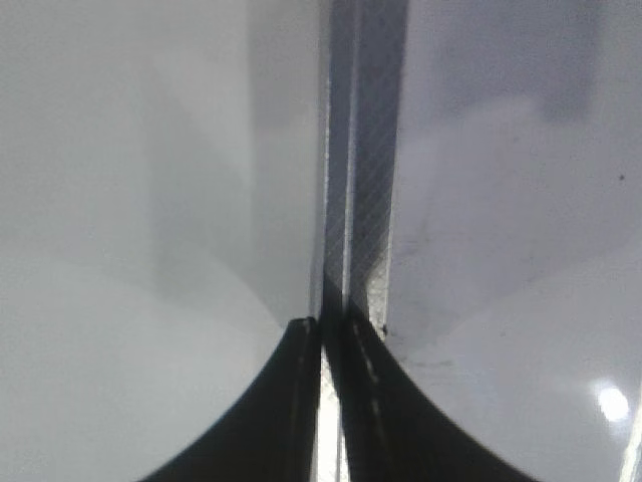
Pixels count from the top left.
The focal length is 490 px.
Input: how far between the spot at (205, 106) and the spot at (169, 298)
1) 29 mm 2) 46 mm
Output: 2)
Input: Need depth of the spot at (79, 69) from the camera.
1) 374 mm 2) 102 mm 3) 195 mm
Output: 2)
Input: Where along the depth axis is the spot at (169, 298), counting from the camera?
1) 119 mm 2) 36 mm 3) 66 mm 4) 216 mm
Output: 1)
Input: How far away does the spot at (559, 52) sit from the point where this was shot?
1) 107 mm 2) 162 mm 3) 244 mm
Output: 1)
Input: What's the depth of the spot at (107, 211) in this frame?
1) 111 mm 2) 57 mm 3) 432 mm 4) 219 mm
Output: 1)
